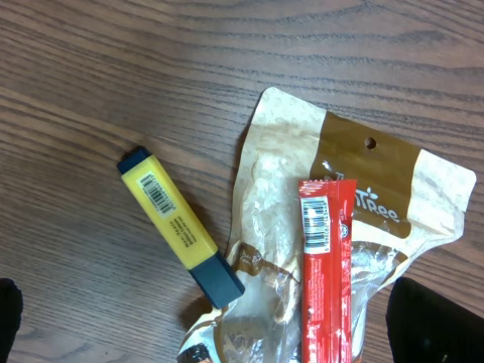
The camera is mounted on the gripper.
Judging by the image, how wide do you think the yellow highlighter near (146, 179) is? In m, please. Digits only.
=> 0.024
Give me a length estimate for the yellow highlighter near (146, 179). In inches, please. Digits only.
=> 4.6
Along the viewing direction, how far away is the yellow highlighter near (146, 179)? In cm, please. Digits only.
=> 20.4
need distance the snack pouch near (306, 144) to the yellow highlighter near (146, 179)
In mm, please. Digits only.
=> 101
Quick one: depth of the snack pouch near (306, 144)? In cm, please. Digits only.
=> 20.3
